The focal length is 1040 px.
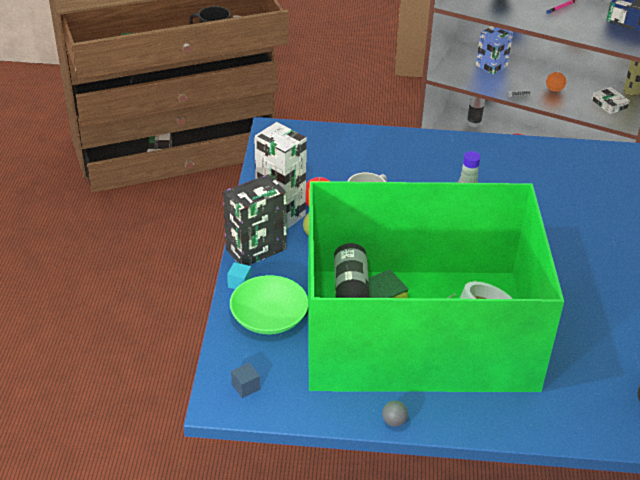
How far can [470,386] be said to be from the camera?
1.777 meters

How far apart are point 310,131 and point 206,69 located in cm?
110.2

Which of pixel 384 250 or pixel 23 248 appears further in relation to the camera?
pixel 23 248

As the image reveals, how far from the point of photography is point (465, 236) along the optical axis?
1944 mm

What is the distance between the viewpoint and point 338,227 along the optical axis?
75.80 inches

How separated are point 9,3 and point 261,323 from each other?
7.338 feet

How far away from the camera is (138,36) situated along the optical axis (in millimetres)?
2850

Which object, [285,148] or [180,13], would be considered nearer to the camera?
[285,148]

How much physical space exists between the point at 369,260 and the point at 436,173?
14.02 inches

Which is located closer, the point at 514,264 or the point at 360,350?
the point at 360,350

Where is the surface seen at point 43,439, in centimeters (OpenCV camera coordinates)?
(-67.4, 48.6, 253.4)

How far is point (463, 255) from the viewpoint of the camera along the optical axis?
1.976 m

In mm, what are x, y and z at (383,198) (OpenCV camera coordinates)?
(115, -75, 1881)

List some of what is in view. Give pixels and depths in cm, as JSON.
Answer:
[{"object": "bottle", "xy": [351, 271], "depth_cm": 186.6}]

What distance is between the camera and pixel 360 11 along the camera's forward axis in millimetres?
4145

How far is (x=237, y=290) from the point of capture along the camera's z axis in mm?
1907

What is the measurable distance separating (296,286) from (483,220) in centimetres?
36.6

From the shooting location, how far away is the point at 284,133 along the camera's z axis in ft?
6.575
